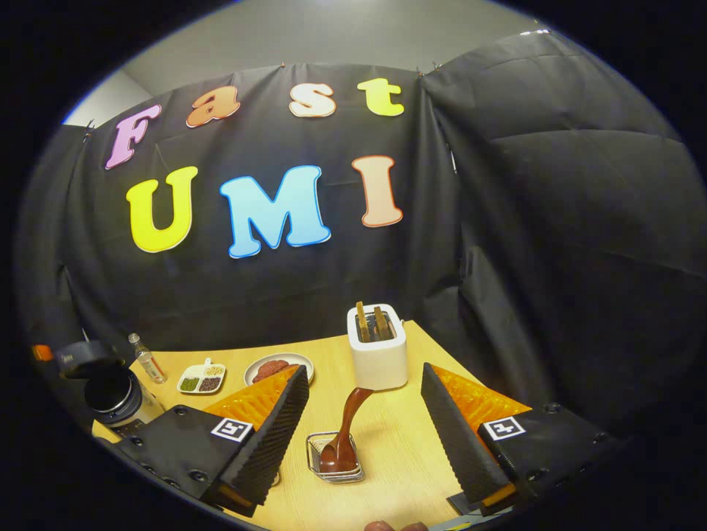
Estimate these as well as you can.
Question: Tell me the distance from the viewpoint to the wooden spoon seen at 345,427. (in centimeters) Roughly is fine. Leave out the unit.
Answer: 27

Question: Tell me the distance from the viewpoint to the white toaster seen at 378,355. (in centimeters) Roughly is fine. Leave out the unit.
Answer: 45

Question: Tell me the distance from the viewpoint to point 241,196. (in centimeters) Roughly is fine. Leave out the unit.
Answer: 70

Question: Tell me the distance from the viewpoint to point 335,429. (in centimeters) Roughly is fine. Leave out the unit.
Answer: 37

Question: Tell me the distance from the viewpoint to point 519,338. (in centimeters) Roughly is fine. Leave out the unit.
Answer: 68

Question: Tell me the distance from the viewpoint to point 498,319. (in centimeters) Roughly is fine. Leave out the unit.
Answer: 76

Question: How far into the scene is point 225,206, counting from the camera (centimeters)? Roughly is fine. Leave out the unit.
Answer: 69

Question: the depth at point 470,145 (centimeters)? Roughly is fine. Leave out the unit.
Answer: 76

